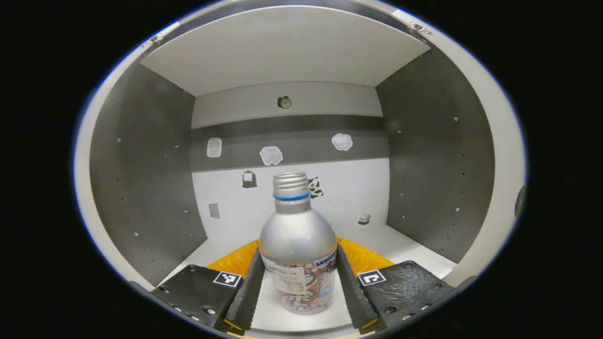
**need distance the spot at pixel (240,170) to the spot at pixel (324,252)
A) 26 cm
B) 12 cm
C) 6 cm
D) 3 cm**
A

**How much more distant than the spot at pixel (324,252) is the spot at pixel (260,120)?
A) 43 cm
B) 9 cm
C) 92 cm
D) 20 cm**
D

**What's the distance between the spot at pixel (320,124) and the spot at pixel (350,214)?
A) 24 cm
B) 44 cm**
A

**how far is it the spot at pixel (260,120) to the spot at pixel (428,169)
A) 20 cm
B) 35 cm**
B

